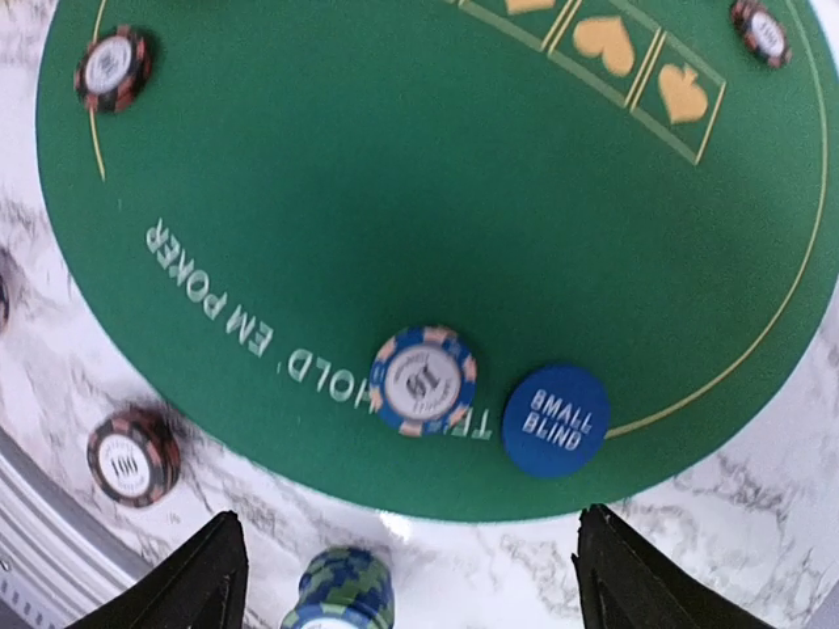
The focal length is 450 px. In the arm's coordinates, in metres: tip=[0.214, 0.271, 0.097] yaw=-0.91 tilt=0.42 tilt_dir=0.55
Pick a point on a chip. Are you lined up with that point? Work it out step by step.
Chip: pixel (424, 372)
Where the gripper would land: (401, 432)
Error right in the picture ≈ 0.008 m
Error up in the picture ≈ 0.025 m
Picture right, in the arm's axes = (cos(yaw), sin(yaw)) = (cos(-0.91), sin(-0.91)) = (0.614, -0.790)
Picture up, in the arm's axes = (-sin(yaw), cos(yaw)) = (0.790, 0.614)
Move = error right * picture right + error up * picture up = 0.008 * (0.614, -0.790) + 0.025 * (0.790, 0.614) = (0.025, 0.009) m
Goal = tip + move = (0.214, 0.271) + (0.025, 0.009) = (0.239, 0.280) m
Length of the move = sqrt(0.025^2 + 0.009^2) = 0.027 m
Lined up (within 0.02 m)? 0.027 >= 0.02, so no
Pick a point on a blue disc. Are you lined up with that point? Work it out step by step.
Blue disc: pixel (557, 412)
Where the gripper would land: (401, 432)
Error right in the picture ≈ 0.064 m
Error up in the picture ≈ 0.006 m
Picture right, in the arm's axes = (cos(yaw), sin(yaw)) = (cos(-0.91), sin(-0.91)) = (0.614, -0.790)
Picture up, in the arm's axes = (-sin(yaw), cos(yaw)) = (0.790, 0.614)
Move = error right * picture right + error up * picture up = 0.064 * (0.614, -0.790) + 0.006 * (0.790, 0.614) = (0.044, -0.047) m
Goal = tip + move = (0.214, 0.271) + (0.044, -0.047) = (0.258, 0.224) m
Length of the move = sqrt(0.044^2 + (-0.047)^2) = 0.064 m
Lined up (within 0.02 m)? 0.064 >= 0.02, so no
